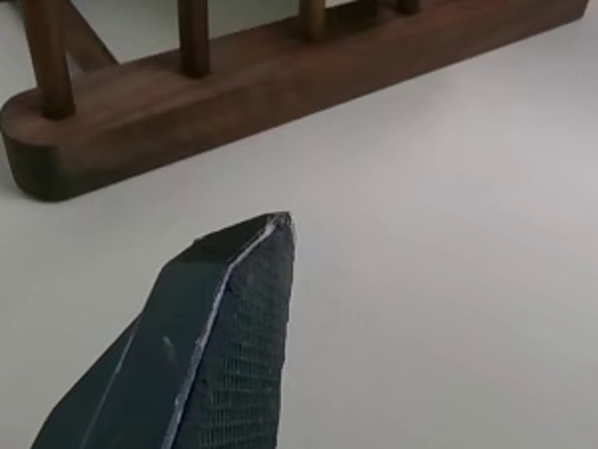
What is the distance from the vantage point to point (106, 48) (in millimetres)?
257

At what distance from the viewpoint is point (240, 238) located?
9.1cm

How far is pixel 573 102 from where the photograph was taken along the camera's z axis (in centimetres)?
26.0

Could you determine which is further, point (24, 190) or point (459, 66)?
point (459, 66)

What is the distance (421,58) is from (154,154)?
95 millimetres

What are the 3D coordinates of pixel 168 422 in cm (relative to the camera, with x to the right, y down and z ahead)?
(-1.0, 1.6, 6.6)

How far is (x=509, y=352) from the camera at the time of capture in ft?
0.622

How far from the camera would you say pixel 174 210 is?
218 mm

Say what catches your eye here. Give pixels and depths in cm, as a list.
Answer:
- rack [272, 78]: 22.6 cm

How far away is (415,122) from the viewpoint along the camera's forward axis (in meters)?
0.247

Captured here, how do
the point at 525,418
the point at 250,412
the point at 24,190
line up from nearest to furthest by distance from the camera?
the point at 250,412 → the point at 525,418 → the point at 24,190

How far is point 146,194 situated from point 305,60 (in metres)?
0.059

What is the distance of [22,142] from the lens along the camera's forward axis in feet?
0.660

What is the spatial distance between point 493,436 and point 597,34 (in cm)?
18.1

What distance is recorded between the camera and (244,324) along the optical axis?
8.4 cm

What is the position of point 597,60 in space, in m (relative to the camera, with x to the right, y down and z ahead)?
(0.110, -0.061, 0.278)

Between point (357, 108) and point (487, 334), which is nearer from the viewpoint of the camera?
point (487, 334)

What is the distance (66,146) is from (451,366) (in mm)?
108
